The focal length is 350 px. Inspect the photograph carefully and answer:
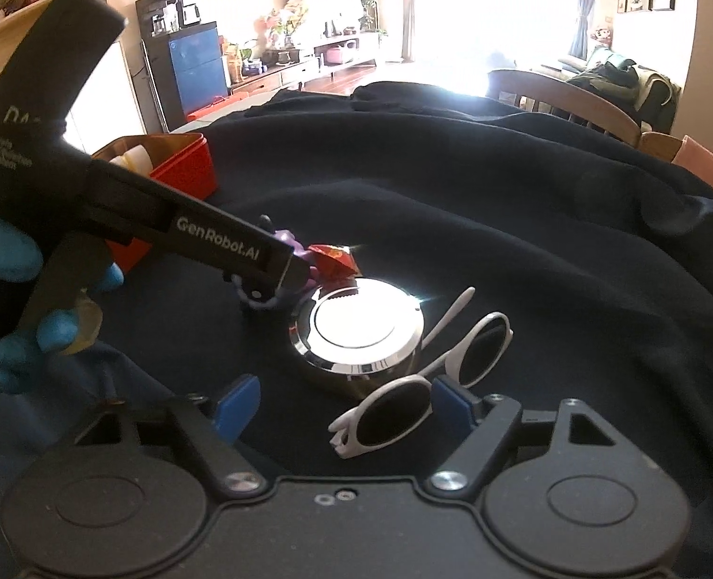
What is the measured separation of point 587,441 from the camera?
71 millimetres

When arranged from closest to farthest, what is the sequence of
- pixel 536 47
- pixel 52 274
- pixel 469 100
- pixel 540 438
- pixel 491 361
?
pixel 540 438 → pixel 52 274 → pixel 491 361 → pixel 469 100 → pixel 536 47

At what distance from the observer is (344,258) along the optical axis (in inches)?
8.79

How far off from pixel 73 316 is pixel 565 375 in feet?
0.869

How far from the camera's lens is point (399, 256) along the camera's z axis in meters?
0.257

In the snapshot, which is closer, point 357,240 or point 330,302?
point 330,302

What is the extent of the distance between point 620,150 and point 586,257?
6.60 inches

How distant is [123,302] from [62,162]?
200 millimetres

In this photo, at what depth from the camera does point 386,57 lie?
3940 mm

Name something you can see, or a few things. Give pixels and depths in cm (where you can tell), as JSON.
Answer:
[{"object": "toy", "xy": [288, 238]}, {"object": "red wrapped candy", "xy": [333, 259], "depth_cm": 21.9}, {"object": "shiny round metal tin", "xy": [359, 334], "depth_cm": 18.8}]

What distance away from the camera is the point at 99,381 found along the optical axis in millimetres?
182

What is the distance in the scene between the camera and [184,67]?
1.743m

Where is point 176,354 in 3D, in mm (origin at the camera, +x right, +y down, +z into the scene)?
(-120, 43, 212)

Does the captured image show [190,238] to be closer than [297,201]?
Yes

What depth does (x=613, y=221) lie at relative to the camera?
283 millimetres

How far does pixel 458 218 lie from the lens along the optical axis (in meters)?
0.259

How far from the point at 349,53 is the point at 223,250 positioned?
13.568 feet

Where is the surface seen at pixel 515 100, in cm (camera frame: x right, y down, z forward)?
(44.7, -53.1, 81.4)
